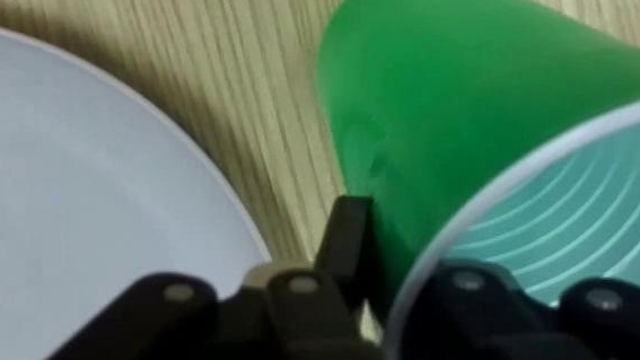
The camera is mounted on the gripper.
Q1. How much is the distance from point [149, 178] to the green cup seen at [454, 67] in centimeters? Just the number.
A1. 14

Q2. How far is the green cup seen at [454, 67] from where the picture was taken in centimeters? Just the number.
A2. 16

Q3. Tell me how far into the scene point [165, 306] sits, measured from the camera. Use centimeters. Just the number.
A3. 12

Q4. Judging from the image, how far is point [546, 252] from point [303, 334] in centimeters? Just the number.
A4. 10

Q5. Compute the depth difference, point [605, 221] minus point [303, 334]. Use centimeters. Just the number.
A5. 8

